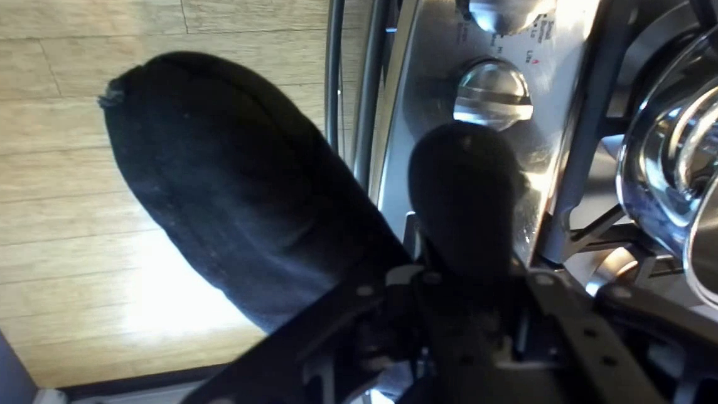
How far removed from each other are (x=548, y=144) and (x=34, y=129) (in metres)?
1.292

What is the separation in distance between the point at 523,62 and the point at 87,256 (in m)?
1.471

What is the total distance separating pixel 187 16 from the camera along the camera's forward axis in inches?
43.75

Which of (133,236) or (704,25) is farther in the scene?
(133,236)

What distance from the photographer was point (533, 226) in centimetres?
39.3

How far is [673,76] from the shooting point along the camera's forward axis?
0.310 m

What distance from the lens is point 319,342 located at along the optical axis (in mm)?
100

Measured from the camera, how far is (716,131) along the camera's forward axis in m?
0.257

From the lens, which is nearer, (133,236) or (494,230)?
(494,230)

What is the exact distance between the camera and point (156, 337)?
1649 mm

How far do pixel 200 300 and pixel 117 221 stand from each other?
39.4 cm

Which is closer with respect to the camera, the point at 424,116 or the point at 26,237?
the point at 424,116

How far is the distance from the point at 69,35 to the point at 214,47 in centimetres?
31.8

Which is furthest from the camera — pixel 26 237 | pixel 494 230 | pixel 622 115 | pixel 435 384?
pixel 26 237

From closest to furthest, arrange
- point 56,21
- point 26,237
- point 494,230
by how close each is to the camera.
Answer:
point 494,230 → point 56,21 → point 26,237

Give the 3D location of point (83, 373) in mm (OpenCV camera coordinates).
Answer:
(-979, 612, 1668)

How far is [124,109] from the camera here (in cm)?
15.4

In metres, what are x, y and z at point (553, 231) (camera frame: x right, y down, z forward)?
(0.164, 0.025, 0.383)

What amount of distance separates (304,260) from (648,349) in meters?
0.105

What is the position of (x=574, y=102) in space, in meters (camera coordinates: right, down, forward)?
(0.157, -0.072, 0.331)

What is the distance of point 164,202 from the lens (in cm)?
16.3

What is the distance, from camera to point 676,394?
105 mm

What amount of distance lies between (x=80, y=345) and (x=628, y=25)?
1.827m
